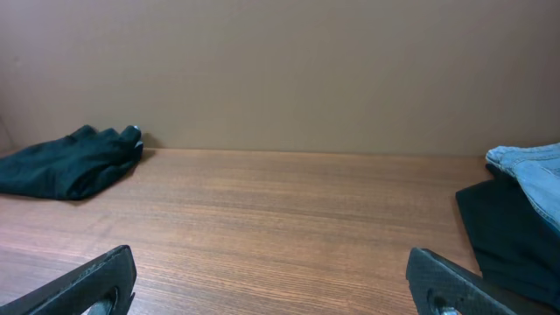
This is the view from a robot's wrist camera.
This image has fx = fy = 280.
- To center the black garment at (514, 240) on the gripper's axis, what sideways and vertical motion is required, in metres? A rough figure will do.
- right: 0.28 metres, down: 0.16 metres
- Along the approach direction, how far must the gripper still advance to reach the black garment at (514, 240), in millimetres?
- 190 millimetres
